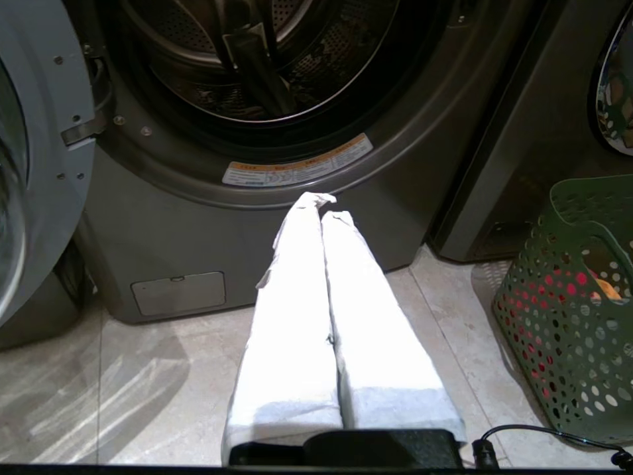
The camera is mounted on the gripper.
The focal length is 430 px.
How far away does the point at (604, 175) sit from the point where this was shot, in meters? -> 0.873 meters
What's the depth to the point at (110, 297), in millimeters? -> 732 millimeters
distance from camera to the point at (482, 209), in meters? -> 0.883 meters
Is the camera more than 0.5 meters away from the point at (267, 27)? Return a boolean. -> True
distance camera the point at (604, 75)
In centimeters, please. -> 67.5 centimeters
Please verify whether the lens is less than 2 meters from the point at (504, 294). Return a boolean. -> True
